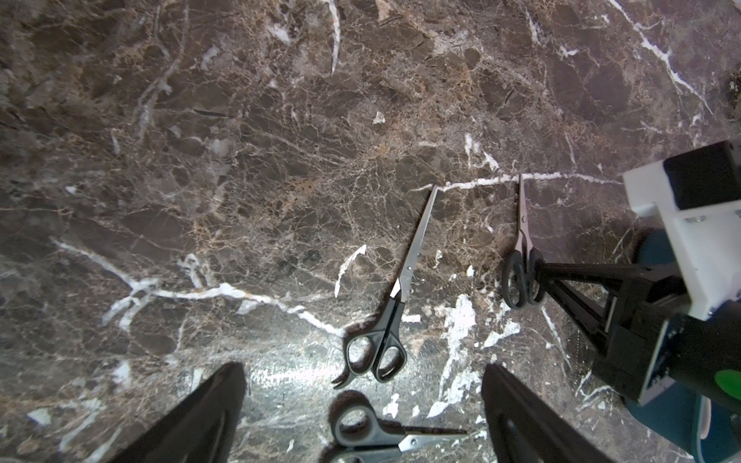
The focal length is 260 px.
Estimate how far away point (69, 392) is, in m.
0.14
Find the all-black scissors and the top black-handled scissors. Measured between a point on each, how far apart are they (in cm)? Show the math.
All-black scissors: pixel (371, 444), depth ≈ 19.9 cm
Top black-handled scissors: pixel (518, 271), depth ≈ 24.8 cm
Offset in the image plane ≈ 18.4 cm
Depth offset = 24.8 − 19.9 = 4.9 cm
Total distance = √(offset in the image plane² + depth offset²) = √(18.4² + 4.9²) = 19.0 cm
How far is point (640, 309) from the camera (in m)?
0.17
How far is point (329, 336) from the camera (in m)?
0.19
